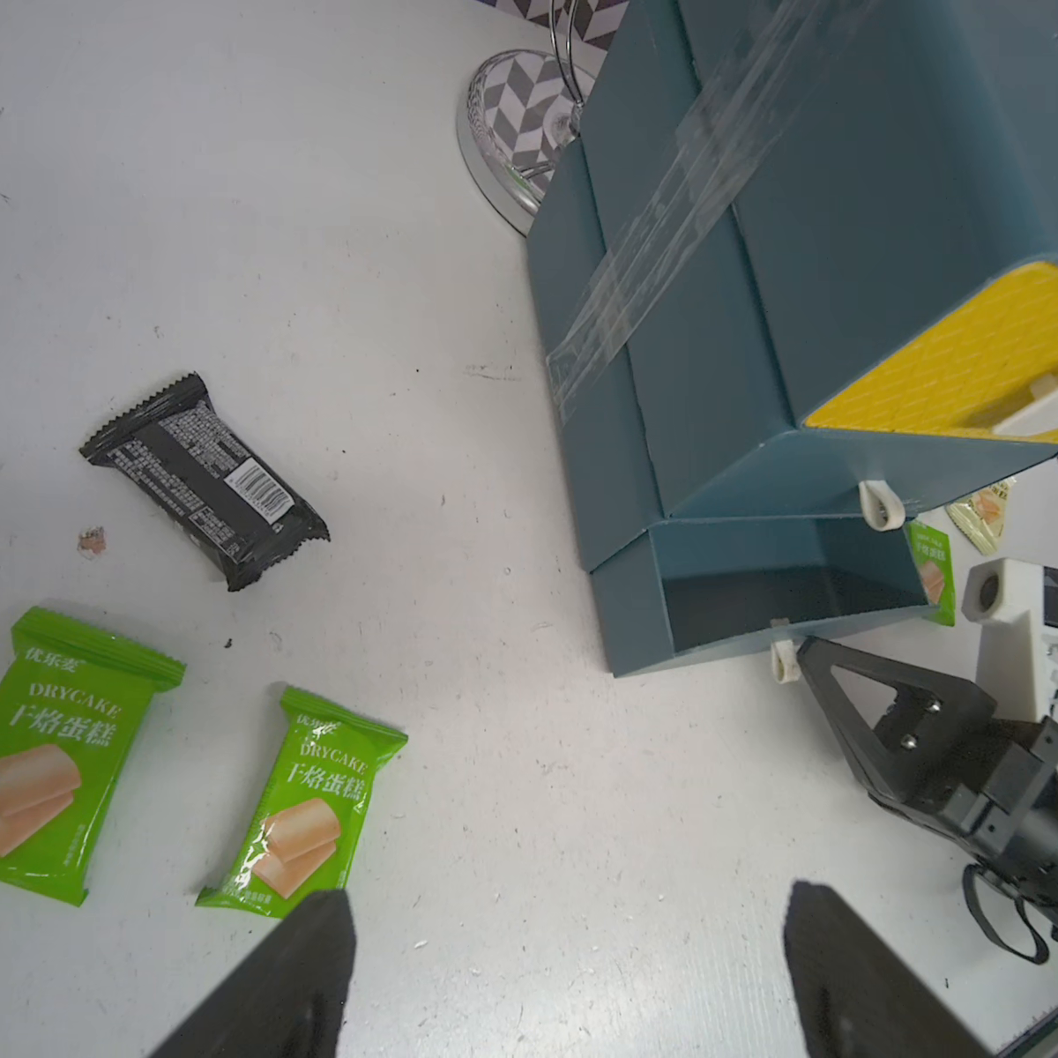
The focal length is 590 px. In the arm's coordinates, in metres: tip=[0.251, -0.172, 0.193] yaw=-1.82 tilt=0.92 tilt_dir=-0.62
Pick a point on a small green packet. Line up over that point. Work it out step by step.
Small green packet: at (302, 804)
Spot straight below the gripper: (336, 824)
Offset right in the picture ≈ -0.014 m
Offset up in the picture ≈ 0.007 m
Picture right, in the arm's axes = (cos(yaw), sin(yaw)) = (cos(-1.82), sin(-1.82)) = (-0.247, -0.969)
Picture up, in the arm's axes = (-sin(yaw), cos(yaw)) = (0.969, -0.247)
Move = offset right × picture right + offset up × picture up = -0.014 × (-0.247, -0.969) + 0.007 × (0.969, -0.247) = (0.010, 0.012) m
Target = tip + move = (0.251, -0.172) + (0.010, 0.012) = (0.261, -0.160) m
Distance to move = √(0.010² + 0.012²) = 0.016 m
Already lined up (within 0.02 m)? 0.016 < 0.02, so yes
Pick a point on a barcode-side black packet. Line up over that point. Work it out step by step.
Barcode-side black packet: at (204, 481)
Spot straight below the gripper: (336, 824)
Offset right in the picture ≈ -0.068 m
Offset up in the picture ≈ 0.127 m
Picture right, in the arm's axes = (cos(yaw), sin(yaw)) = (cos(-1.82), sin(-1.82)) = (-0.247, -0.969)
Picture up, in the arm's axes = (-sin(yaw), cos(yaw)) = (0.969, -0.247)
Move = offset right × picture right + offset up × picture up = -0.068 × (-0.247, -0.969) + 0.127 × (0.969, -0.247) = (0.140, 0.035) m
Target = tip + move = (0.251, -0.172) + (0.140, 0.035) = (0.391, -0.137) m
Distance to move = √(0.140² + 0.035²) = 0.144 m
Already lined up (within 0.02 m)? 0.144 ≥ 0.02, so no
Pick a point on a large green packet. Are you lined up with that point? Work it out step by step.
Large green packet: at (38, 759)
Spot straight below the gripper: (336, 824)
Offset right in the picture ≈ -0.103 m
Offset up in the picture ≈ 0.022 m
Picture right, in the arm's axes = (cos(yaw), sin(yaw)) = (cos(-1.82), sin(-1.82)) = (-0.247, -0.969)
Picture up, in the arm's axes = (-sin(yaw), cos(yaw)) = (0.969, -0.247)
Move = offset right × picture right + offset up × picture up = -0.103 × (-0.247, -0.969) + 0.022 × (0.969, -0.247) = (0.047, 0.094) m
Target = tip + move = (0.251, -0.172) + (0.047, 0.094) = (0.298, -0.078) m
Distance to move = √(0.047² + 0.094²) = 0.105 m
Lined up (within 0.02 m)? 0.105 ≥ 0.02, so no
